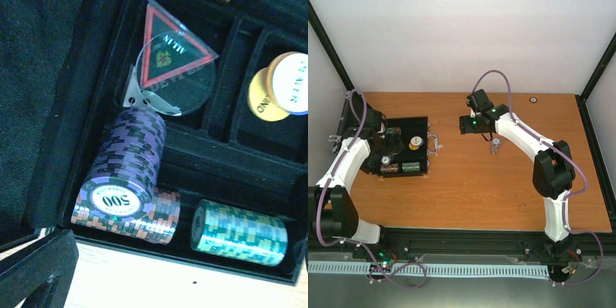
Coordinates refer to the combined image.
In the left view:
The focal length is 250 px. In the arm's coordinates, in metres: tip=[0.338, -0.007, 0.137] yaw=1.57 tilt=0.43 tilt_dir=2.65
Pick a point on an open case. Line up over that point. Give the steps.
Open case: at (256, 180)
Going straight down, the gripper lands at: (165, 197)
Gap right in the image ≈ 0.086 m
Gap up in the image ≈ 0.005 m
Image right, in the arm's axes = (cos(yaw), sin(yaw)) = (cos(1.57), sin(1.57)) = (0.001, 1.000)
Image up, in the arm's axes = (-sin(yaw), cos(yaw)) = (-1.000, 0.001)
Move = gap right × image right + gap up × image up = 0.086 × (0.001, 1.000) + 0.005 × (-1.000, 0.001) = (-0.005, 0.086) m
Goal = tip + move = (0.338, -0.007) + (-0.005, 0.086) = (0.333, 0.079) m
Length of the move = √((-0.005)² + 0.086²) = 0.086 m
Lined up before the move (within 0.02 m)? 0.086 ≥ 0.02, so no
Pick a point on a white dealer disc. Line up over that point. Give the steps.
White dealer disc: at (298, 82)
Going straight down, the gripper lands at: (165, 197)
Gap right in the image ≈ 0.111 m
Gap up in the image ≈ 0.088 m
Image right, in the arm's axes = (cos(yaw), sin(yaw)) = (cos(1.57), sin(1.57)) = (0.001, 1.000)
Image up, in the arm's axes = (-sin(yaw), cos(yaw)) = (-1.000, 0.001)
Move = gap right × image right + gap up × image up = 0.111 × (0.001, 1.000) + 0.088 × (-1.000, 0.001) = (-0.088, 0.111) m
Goal = tip + move = (0.338, -0.007) + (-0.088, 0.111) = (0.250, 0.104) m
Length of the move = √((-0.088)² + 0.111²) = 0.142 m
Lined up before the move (within 0.02 m)? 0.142 ≥ 0.02, so no
